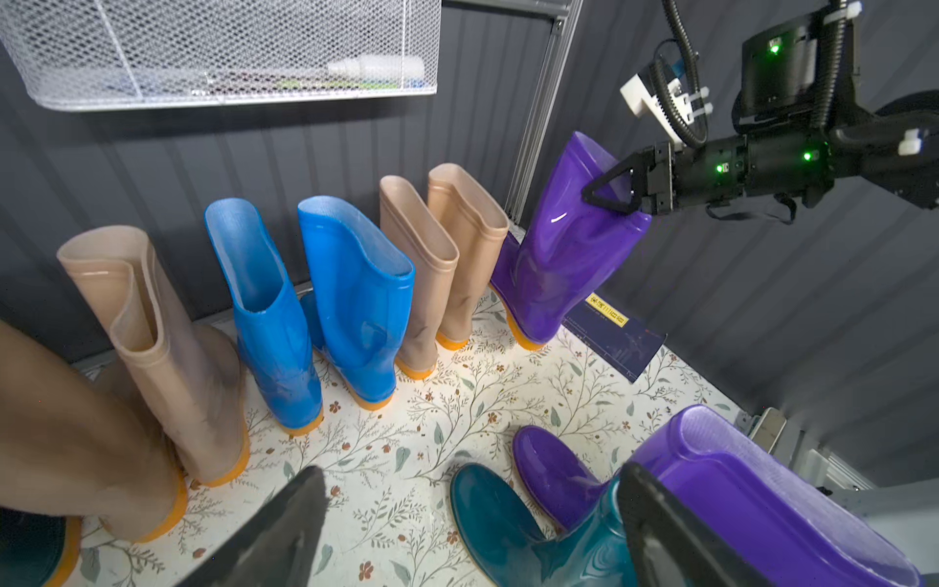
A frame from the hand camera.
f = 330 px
Q1. If the end effector should aim straight at the glossy dark teal rubber boot at pixel column 520, row 559, what in-plane move is needed? A rough figure will do. Tell me briefly.
A1. Slide 5 cm right and 29 cm down.

Q2. Horizontal alignment with the wall-side beige boot at pixel column 181, row 359 requires moving which way, left or right? Tell me briefly.
A2. Left, I think.

Q3. In which lateral direction, left or right, does the bright blue rain boot at pixel column 275, row 349 sit relative to the gripper? Tell me briefly.
A3. The answer is left.

Q4. distance camera the glossy dark teal rubber boot at pixel column 520, row 559
A rough figure will do. Tell me briefly.
A4. Somewhere near 34 cm.

Q5. Is the wall-side beige boot at pixel column 181, row 359 beyond where the jaws end up after a 9 cm advance along their pointing direction?
A5. yes

